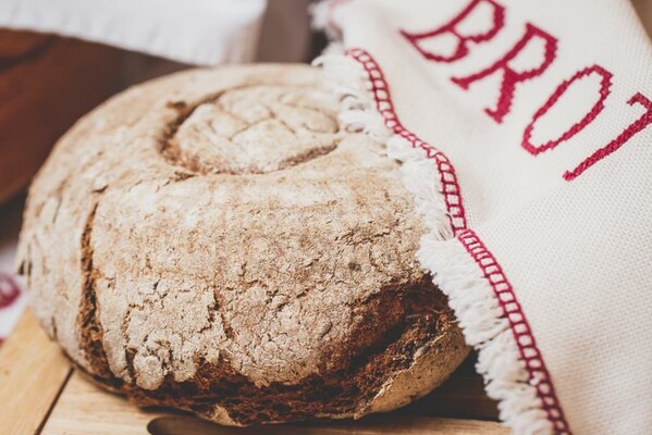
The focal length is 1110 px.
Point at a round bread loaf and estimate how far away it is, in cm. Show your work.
Pixel: (234, 255)
Edge pixels: (41, 173), (466, 349)
Size in pixels = √((466 − 41)² + (349 − 173)²) = 460 px
Actual size ≈ 24.0 cm
Depth = focal length × actual size ÷ size in pixels = 1110 × 24.0 ÷ 460 = 57.9 cm
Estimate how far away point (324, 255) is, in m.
0.561
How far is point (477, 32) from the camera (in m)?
0.656
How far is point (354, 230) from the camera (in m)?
0.566
